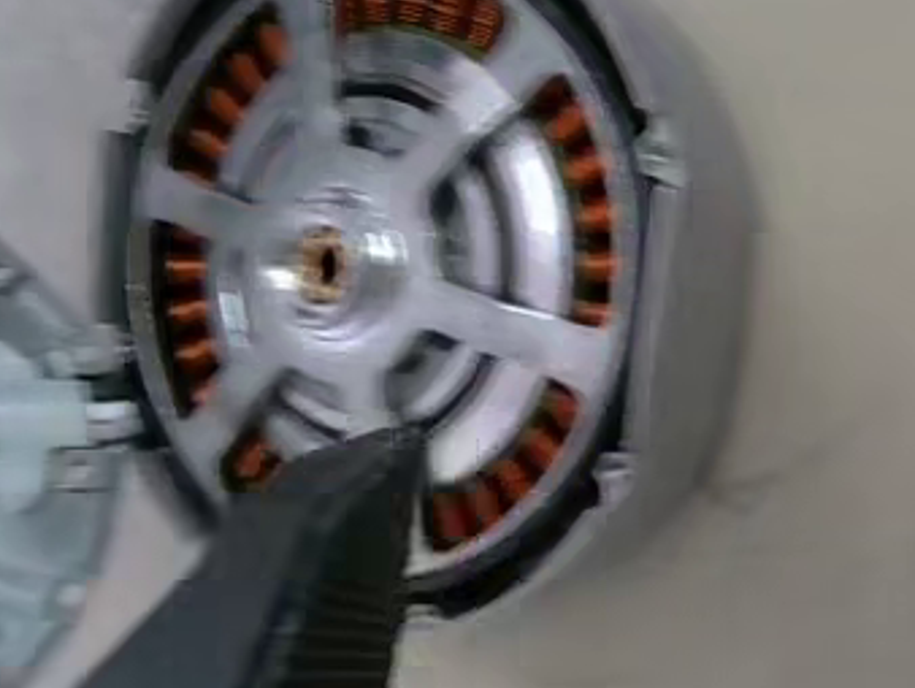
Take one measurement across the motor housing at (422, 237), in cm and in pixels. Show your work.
Real span ≈ 8.1 cm
Endpoints: (145, 117), (736, 374)
Span in the image = √((736 − 145)² + (374 − 117)²) = 644 px
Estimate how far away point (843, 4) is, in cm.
12.0
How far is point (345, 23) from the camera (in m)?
0.126
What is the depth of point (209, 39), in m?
0.131
